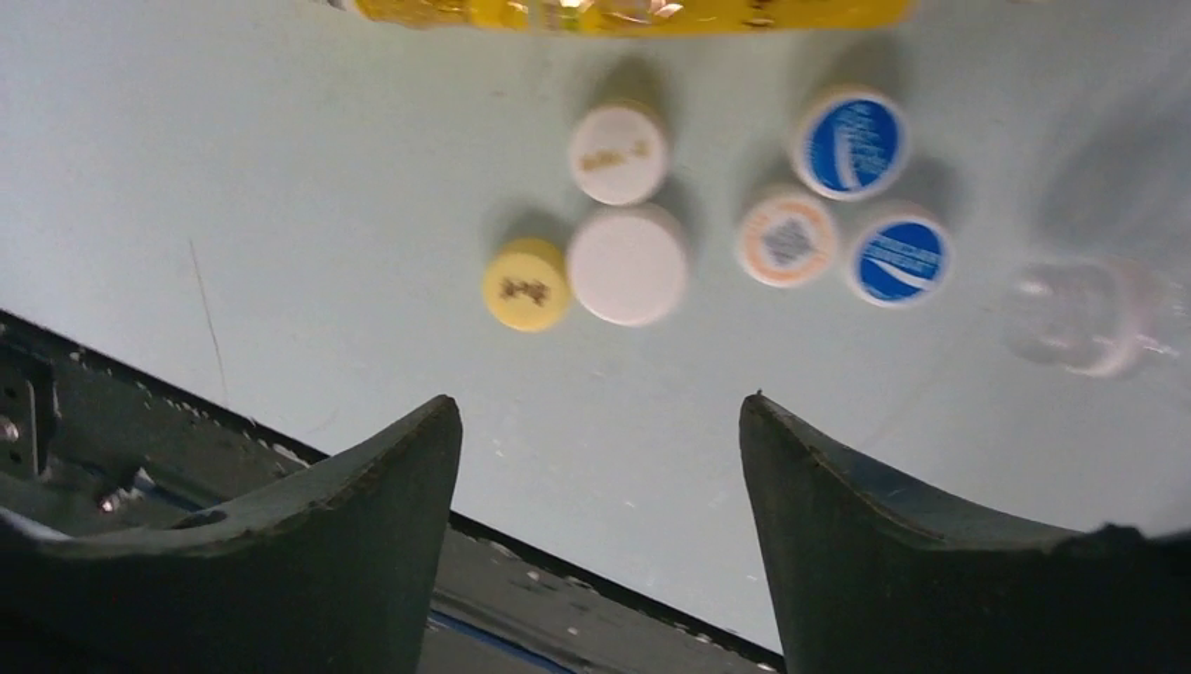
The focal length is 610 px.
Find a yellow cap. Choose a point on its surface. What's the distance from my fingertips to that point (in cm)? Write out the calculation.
Where the fingertips would meet: at (597, 410), depth ≈ 14.9 cm
Yellow cap: at (527, 291), depth ≈ 20.0 cm
Ahead = object depth − fingertip depth = 20.0 − 14.9 = 5.1 cm
Right of the fingertips ≈ -2.3 cm
Down from the fingertips ≈ -3.3 cm
Total distance = √(ahead² + right² + down²) = √(5.1² + (-2.3)² + (-3.3)²) = 6.5 cm
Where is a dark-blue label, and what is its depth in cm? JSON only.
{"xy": [903, 252], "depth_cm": 17.3}
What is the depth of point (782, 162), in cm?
18.1
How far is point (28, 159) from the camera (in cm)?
21.8
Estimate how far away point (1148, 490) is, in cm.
21.2
